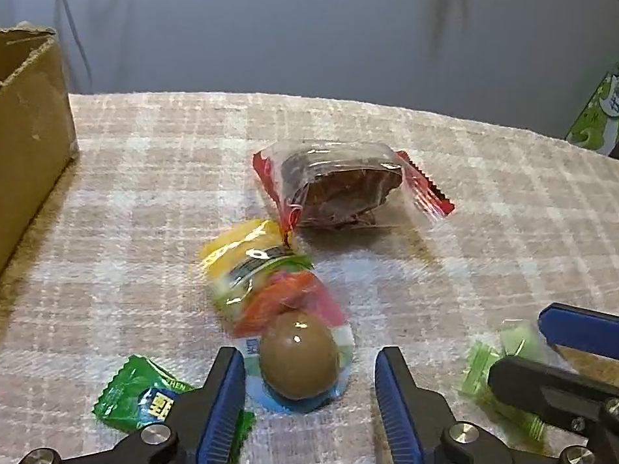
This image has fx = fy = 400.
If a detector's box slid from the brown chocolate egg at pixel <297, 346> onto the green packet at pixel <141, 393> by mistake, did it slide right or left?
Options: left | right
Answer: left
In the camera image, the brown chocolate egg at pixel <297, 346> is absent from which side of the green packet at pixel <141, 393>: right or left?
Options: left | right
Answer: left
